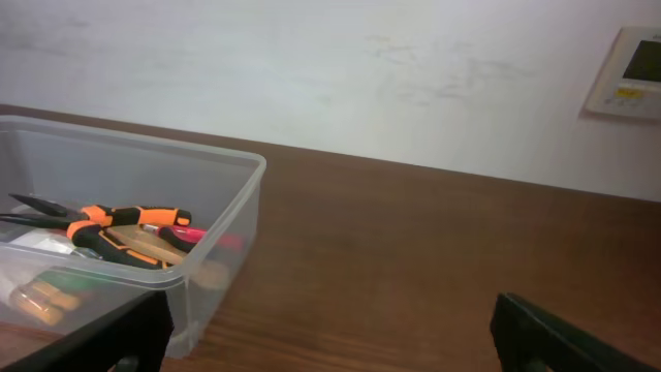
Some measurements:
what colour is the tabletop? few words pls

Dark brown

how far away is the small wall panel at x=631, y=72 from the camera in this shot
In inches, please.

20.0 inches

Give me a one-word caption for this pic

Tools

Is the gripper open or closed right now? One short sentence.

The gripper is open.

